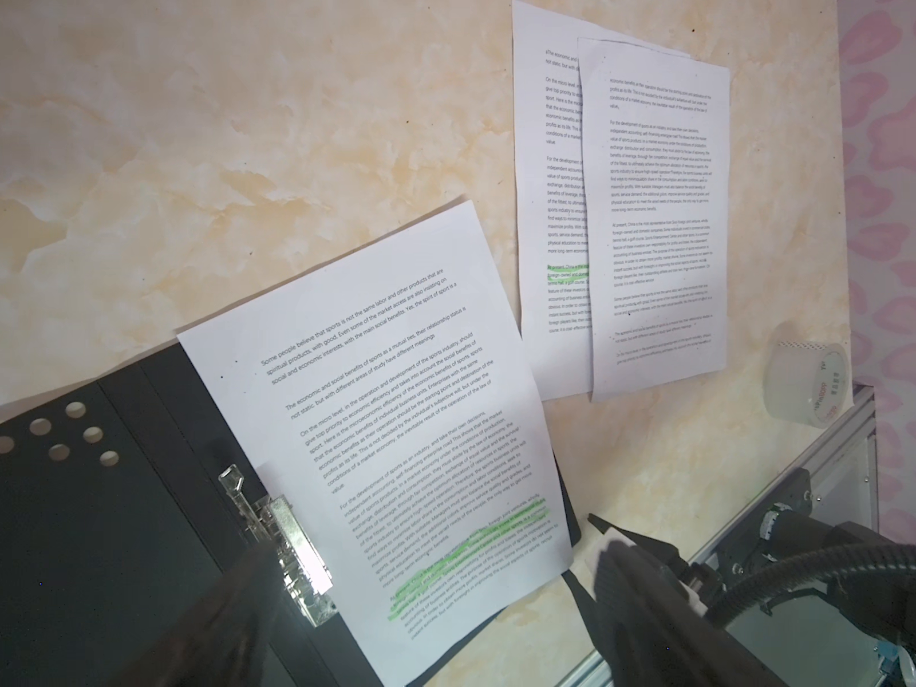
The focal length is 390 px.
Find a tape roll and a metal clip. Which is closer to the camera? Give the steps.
Tape roll: pixel (804, 373), depth ~ 45.6 cm
Metal clip: pixel (274, 525), depth ~ 25.0 cm
Comparison: 25.0 < 45.6
Answer: metal clip
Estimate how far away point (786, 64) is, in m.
0.445
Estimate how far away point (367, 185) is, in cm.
26.1
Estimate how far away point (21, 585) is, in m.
0.201
